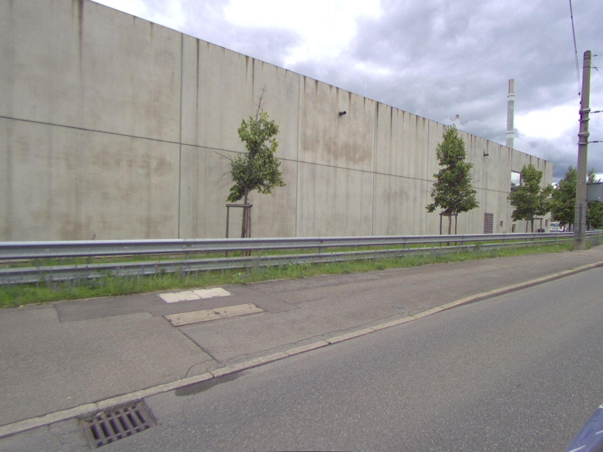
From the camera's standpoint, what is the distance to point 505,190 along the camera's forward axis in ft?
98.7

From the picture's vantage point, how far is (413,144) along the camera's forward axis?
71.2 feet

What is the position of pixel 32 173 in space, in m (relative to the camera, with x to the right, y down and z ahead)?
(-7.31, -1.37, 10.34)

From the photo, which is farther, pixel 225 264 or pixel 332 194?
pixel 332 194

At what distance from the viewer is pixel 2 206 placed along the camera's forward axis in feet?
32.7

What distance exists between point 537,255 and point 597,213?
3052 centimetres

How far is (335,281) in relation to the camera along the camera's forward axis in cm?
868

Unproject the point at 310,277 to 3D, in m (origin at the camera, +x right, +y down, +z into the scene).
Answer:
(0.23, 1.21, 9.07)

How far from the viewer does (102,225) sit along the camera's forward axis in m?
11.5

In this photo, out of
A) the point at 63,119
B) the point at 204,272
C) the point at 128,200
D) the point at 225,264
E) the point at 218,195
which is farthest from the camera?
the point at 218,195

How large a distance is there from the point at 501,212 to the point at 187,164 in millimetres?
26202

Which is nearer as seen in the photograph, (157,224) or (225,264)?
(225,264)

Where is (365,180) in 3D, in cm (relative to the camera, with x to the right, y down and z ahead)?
(326, -224, 1904)

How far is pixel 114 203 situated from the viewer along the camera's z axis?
11675mm

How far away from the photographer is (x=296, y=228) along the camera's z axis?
1630cm

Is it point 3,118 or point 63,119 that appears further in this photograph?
point 63,119

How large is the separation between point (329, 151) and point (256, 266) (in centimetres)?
1010

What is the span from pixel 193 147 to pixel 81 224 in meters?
4.25

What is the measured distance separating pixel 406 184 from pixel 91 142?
15925 mm

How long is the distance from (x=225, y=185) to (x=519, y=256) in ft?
40.1

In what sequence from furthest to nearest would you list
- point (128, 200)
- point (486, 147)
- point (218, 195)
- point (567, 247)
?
1. point (486, 147)
2. point (567, 247)
3. point (218, 195)
4. point (128, 200)

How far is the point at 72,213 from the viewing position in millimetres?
10973

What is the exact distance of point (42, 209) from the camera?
414 inches
